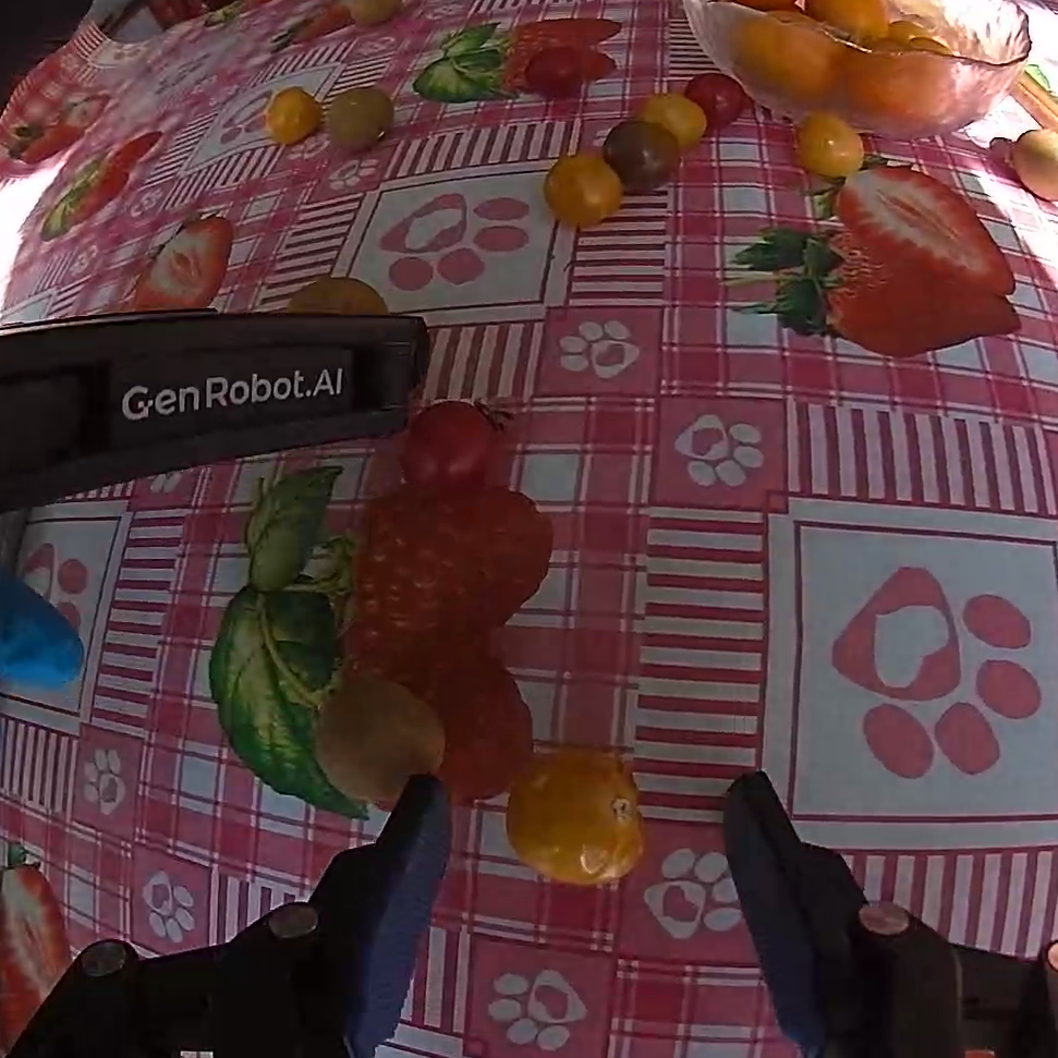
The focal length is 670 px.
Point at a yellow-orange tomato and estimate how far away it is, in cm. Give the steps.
Position in the image: (574, 821)
Edge pixels: (507, 809), (641, 822)
Span in the image = √((641 - 507)² + (822 - 809)²) = 135 px
Real span ≈ 2.4 cm
Distance from the camera = focal length × real span / span in the image = 670 × 2.4 / 135 = 11.9 cm
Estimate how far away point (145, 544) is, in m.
0.164
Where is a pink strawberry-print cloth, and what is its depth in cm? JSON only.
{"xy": [925, 590], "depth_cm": 13.0}
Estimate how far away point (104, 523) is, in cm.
17.0
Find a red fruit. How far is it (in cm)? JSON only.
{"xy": [901, 216], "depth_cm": 15.6}
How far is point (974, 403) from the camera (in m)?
0.138
